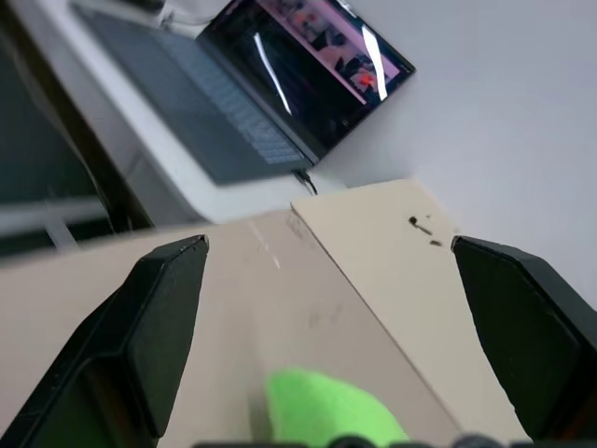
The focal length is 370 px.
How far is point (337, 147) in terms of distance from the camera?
24.91 inches

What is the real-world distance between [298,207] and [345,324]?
12.4cm

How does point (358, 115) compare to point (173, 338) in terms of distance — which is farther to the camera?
point (358, 115)

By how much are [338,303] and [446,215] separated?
0.353 meters

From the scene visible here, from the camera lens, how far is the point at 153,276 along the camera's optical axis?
72 mm

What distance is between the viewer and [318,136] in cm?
58.7

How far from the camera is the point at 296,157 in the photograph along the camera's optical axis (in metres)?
0.581

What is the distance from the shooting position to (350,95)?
56.9 cm

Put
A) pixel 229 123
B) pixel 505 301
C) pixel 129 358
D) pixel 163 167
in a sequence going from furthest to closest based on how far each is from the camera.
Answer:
pixel 229 123 → pixel 163 167 → pixel 505 301 → pixel 129 358

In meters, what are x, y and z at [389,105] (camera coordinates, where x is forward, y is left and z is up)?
(0.594, -0.145, 0.192)

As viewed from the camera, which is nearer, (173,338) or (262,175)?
(173,338)

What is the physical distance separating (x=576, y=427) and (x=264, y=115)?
59.7 centimetres

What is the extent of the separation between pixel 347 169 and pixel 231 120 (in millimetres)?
210

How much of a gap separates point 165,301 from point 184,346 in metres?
0.017

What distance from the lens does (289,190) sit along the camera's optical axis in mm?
515

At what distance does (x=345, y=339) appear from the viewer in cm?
27.2

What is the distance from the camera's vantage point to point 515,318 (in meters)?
0.075

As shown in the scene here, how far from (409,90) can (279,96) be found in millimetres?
207

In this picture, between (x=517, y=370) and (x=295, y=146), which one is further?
(x=295, y=146)

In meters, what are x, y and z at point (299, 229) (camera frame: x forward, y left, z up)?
(0.336, 0.000, -0.005)

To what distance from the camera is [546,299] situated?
67 mm

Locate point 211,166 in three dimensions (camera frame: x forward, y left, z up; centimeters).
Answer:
(41.7, 10.0, 6.5)

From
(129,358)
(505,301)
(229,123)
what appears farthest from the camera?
(229,123)
